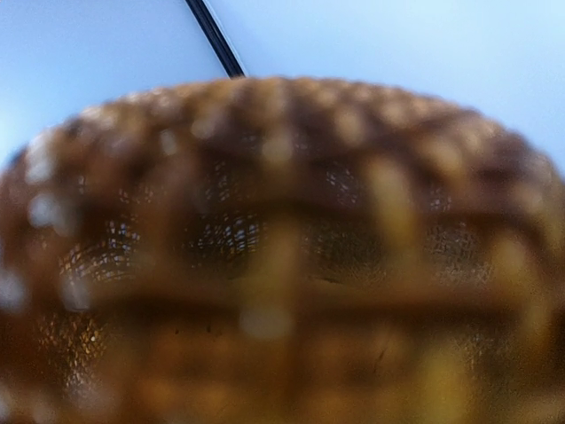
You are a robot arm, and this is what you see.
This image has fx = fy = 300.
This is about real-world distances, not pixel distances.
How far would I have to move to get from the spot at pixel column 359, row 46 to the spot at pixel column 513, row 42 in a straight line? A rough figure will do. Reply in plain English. I'd say 0.27 m.
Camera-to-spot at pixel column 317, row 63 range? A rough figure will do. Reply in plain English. About 0.57 m.
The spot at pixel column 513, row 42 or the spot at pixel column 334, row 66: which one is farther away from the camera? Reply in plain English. The spot at pixel column 334, row 66, by depth.
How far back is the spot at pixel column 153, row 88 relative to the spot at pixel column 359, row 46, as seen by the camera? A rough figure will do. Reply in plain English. By about 0.17 m.
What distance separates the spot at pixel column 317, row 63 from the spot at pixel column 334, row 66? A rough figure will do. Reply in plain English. It comes to 0.04 m.
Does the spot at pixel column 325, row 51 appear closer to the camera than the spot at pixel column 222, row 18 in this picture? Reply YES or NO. YES
